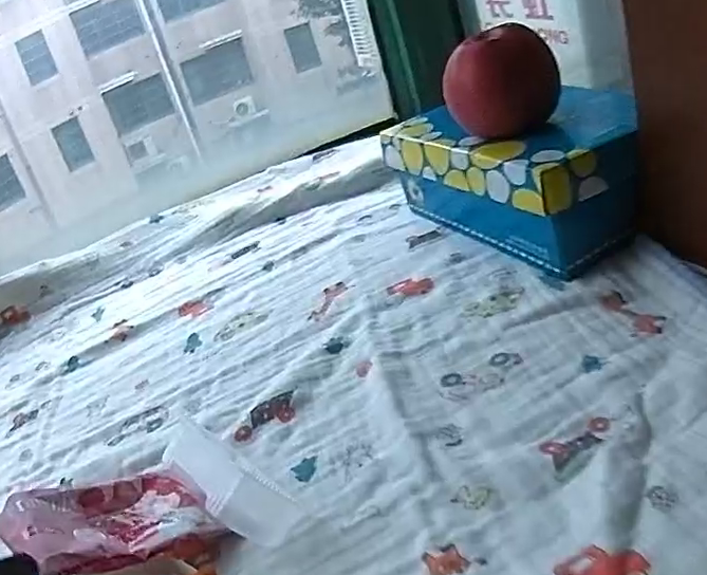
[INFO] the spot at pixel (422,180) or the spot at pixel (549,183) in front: The spot at pixel (549,183).
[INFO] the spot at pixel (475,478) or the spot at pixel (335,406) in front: The spot at pixel (475,478).
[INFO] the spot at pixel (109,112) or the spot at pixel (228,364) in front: The spot at pixel (228,364).
